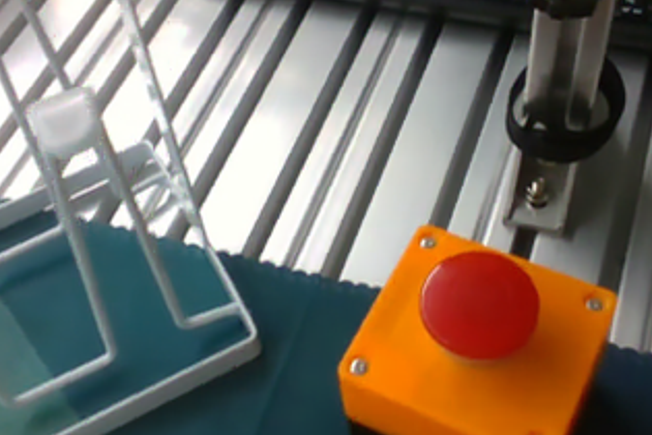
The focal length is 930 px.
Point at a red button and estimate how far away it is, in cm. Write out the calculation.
Location: (477, 295)
Opposite edges: (421, 306), (539, 306)
Apparent size = 539 - 421 = 118 px
True size ~ 3.9 cm
Distance from the camera = focal length * true size / apparent size = 930 * 3.9 / 118 = 30.7 cm
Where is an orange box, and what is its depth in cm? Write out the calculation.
Location: (495, 407)
Opposite edges: (369, 317), (582, 396)
Apparent size = sqrt((582 - 369)**2 + (396 - 317)**2) = 227 px
True size ~ 7.8 cm
Distance from the camera = focal length * true size / apparent size = 930 * 7.8 / 227 = 32.0 cm
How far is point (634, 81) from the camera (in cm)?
48.5
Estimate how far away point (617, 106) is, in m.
0.420
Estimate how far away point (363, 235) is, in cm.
44.1
